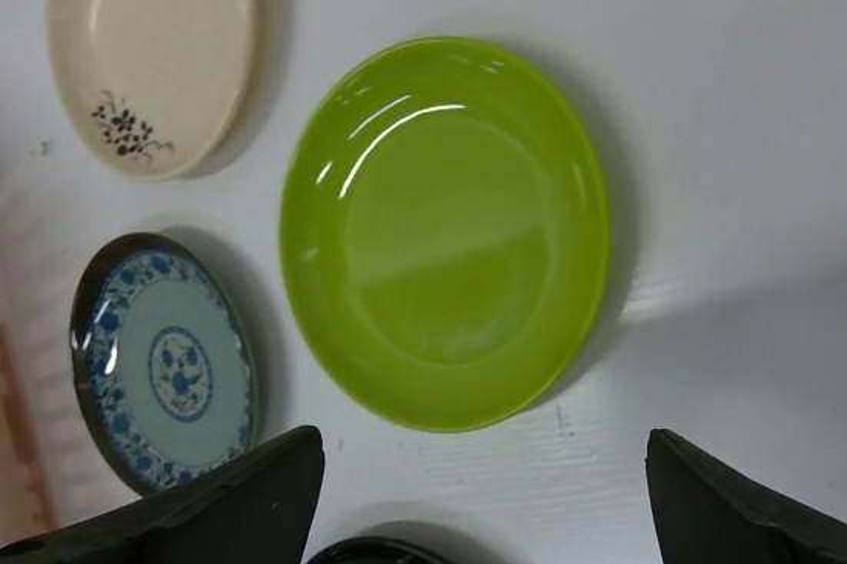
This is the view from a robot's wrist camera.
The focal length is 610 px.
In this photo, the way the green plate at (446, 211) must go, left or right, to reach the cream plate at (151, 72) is left.
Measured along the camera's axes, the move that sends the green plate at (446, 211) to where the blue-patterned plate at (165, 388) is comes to 16.9 cm left, 7.5 cm down and 9.7 cm forward.
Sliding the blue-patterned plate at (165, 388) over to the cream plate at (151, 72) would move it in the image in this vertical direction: up.
